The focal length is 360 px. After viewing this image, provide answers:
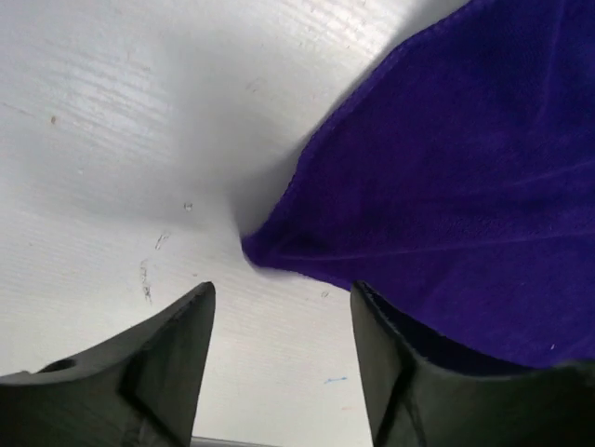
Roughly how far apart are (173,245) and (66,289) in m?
0.06

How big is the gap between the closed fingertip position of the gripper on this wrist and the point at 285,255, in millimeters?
43

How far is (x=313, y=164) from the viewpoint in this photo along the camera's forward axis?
170mm

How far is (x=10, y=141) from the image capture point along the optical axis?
0.14 m

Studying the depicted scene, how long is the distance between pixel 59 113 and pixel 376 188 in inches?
5.56

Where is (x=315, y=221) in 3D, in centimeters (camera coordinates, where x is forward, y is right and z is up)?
(18.5, 0.6, 0.3)

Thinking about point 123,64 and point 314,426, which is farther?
point 314,426

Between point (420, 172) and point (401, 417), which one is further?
point (420, 172)

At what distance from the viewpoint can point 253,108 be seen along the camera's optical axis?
15.4 cm

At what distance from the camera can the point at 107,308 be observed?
7.48 inches

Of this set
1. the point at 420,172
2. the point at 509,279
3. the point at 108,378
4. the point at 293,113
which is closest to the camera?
the point at 108,378

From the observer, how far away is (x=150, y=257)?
17.9 centimetres

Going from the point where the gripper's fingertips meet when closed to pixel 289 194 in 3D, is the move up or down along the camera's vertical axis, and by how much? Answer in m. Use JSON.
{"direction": "up", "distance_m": 0.040}

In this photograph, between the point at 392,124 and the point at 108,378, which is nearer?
the point at 108,378

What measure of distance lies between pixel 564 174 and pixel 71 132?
0.24m

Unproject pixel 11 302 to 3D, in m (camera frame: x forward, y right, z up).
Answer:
(0.178, -0.145, -0.038)

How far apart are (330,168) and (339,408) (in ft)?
0.63

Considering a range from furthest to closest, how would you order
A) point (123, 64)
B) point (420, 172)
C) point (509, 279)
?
point (509, 279), point (420, 172), point (123, 64)

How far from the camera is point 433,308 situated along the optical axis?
23.3 cm

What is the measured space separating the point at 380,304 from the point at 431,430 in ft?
0.17

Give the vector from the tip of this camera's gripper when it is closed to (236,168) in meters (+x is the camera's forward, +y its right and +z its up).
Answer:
(0.017, -0.022, 0.051)

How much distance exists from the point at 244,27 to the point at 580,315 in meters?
0.30

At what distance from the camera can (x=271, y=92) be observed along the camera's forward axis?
152mm

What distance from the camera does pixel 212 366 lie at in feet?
0.74

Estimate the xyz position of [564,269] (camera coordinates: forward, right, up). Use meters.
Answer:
(0.235, 0.171, -0.028)

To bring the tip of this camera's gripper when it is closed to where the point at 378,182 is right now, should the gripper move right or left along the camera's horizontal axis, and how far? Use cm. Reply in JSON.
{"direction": "right", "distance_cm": 4.6}

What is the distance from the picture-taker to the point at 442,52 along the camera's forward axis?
15.4 cm
